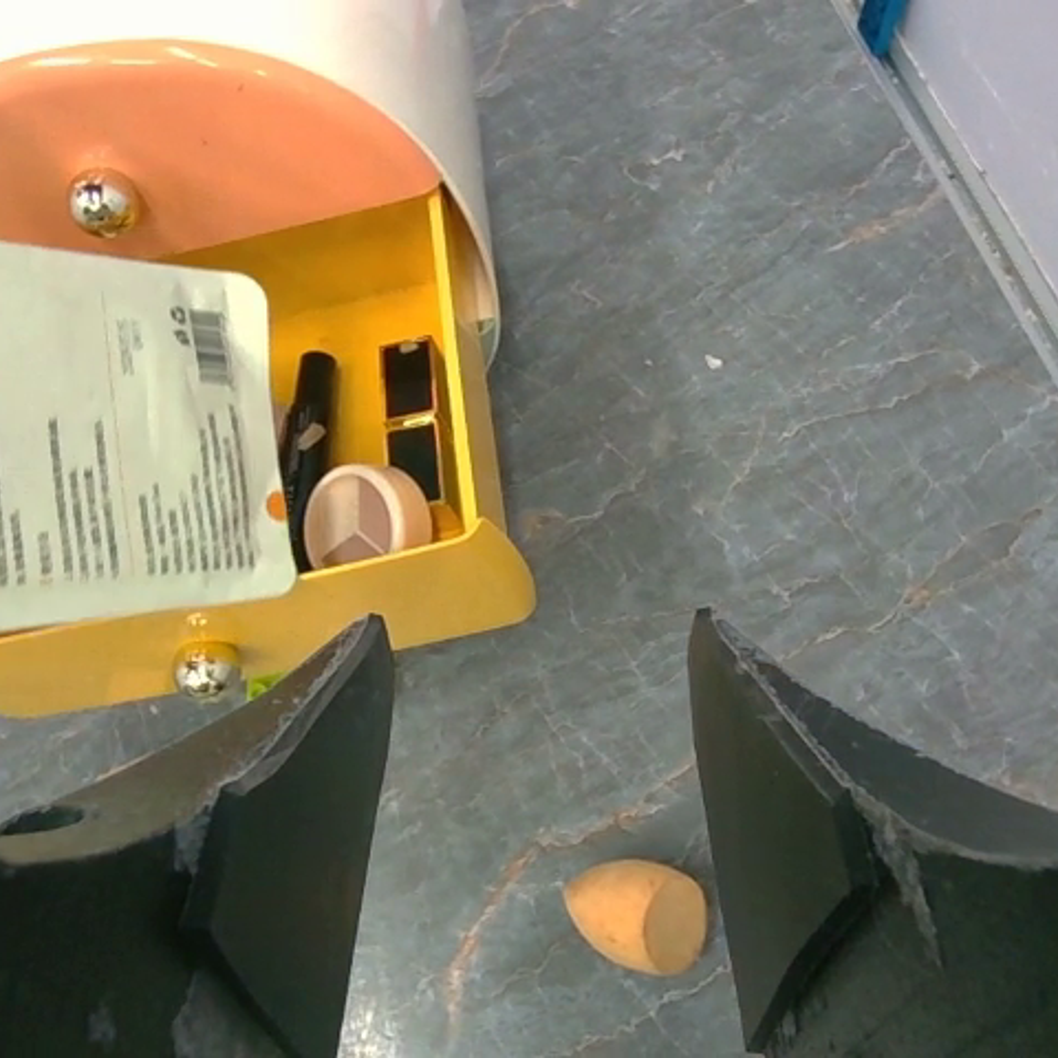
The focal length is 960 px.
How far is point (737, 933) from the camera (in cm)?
11.4
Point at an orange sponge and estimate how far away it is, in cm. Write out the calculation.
Position in the image: (638, 915)
Endpoints: (638, 858), (638, 970)
Span in pixels = 970 - 858 = 112 px
Physical span: about 4.0 cm
Distance from the camera = focal length * physical span / span in pixels = 960 * 4.0 / 112 = 34.3 cm
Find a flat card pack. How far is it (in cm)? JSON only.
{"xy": [49, 441], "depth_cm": 24.0}
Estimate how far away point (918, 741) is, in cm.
39.6
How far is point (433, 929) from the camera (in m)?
0.402
